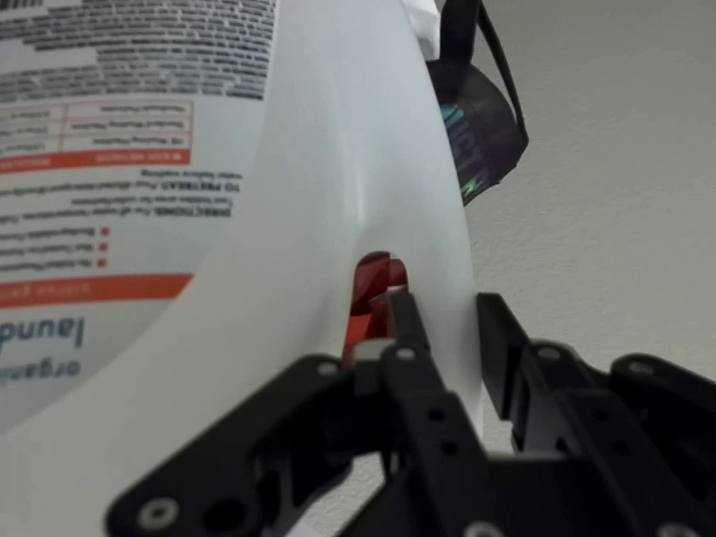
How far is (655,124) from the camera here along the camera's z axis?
998 millimetres

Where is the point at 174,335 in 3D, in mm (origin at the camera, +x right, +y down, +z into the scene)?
(-49, 18, 145)

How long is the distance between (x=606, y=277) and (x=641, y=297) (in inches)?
2.34

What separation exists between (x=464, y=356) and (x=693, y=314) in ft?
2.730

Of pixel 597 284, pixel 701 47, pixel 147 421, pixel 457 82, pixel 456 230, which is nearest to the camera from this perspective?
pixel 147 421

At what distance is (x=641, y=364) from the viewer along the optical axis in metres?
0.121

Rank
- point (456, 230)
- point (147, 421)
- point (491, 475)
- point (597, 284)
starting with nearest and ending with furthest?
point (491, 475), point (147, 421), point (456, 230), point (597, 284)

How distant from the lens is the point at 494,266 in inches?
32.29

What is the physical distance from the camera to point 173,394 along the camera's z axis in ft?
0.467

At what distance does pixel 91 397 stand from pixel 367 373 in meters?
0.071

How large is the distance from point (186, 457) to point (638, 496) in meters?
0.069

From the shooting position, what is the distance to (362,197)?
170 millimetres

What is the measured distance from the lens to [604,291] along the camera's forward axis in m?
0.838

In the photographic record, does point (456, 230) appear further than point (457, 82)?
No

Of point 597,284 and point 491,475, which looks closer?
point 491,475

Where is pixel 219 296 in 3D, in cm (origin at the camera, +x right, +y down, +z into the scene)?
(-3.8, 0.8, 15.0)

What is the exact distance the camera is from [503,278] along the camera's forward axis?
81.4cm

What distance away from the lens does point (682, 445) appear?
0.373 ft

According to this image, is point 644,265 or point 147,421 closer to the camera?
point 147,421

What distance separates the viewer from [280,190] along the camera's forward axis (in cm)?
16.1

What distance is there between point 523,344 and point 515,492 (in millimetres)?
53

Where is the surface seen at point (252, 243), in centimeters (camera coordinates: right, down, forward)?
(-3.0, -0.7, 15.5)

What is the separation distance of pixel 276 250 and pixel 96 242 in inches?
1.92
